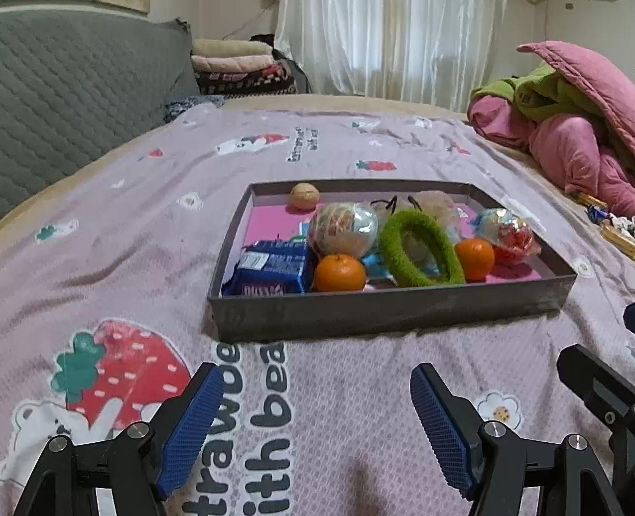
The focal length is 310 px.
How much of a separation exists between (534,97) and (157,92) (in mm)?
1443

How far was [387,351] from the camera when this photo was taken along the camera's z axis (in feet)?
0.623

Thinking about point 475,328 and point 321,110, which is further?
point 321,110

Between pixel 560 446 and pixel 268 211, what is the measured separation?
355 mm

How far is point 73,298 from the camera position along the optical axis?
0.227m

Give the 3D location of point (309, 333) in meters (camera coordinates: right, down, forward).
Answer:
(-0.006, 0.050, 0.201)

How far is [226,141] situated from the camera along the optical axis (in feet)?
2.022

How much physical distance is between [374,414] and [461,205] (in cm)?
32.4

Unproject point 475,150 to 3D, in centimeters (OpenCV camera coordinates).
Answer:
(39.1, -27.7, 66.2)

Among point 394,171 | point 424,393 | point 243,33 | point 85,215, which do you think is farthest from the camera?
point 243,33

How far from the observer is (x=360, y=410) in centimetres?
15.8

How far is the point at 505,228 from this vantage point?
244mm

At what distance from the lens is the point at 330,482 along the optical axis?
12.2 centimetres

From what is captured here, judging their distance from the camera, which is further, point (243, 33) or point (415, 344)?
point (243, 33)

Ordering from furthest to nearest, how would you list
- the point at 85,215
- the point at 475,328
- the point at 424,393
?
the point at 85,215
the point at 475,328
the point at 424,393

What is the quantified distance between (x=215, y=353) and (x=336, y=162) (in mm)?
423

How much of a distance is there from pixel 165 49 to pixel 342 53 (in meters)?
1.697

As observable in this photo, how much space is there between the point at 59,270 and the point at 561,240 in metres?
0.629

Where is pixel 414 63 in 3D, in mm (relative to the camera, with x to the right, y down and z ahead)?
(873, -1816, 2328)

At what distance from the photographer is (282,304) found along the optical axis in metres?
0.187

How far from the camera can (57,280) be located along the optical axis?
233 millimetres

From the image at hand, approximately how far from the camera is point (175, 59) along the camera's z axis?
4.078 ft

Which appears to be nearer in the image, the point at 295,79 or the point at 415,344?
the point at 415,344
